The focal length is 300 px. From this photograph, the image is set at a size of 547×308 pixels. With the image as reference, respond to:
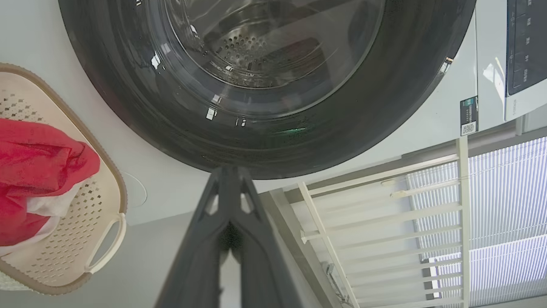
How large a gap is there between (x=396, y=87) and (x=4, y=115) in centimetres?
56.5

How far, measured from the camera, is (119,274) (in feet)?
1.98

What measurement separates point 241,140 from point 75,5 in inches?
11.46

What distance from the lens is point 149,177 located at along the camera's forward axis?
21.39 inches

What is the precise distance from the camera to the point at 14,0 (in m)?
0.34

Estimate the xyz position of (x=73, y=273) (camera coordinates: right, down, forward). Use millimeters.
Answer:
(-263, 161, 368)

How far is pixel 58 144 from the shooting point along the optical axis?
0.33 meters

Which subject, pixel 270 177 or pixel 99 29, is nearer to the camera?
pixel 99 29

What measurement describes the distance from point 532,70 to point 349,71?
0.25 m

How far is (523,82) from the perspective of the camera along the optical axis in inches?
17.77

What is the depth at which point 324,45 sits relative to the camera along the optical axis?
0.42 meters

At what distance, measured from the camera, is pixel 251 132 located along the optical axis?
45.6cm

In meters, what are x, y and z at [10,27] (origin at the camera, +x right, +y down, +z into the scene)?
(-0.392, -0.187, 0.366)

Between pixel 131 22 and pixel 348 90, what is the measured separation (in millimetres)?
308

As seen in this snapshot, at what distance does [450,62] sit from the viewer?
37.8cm
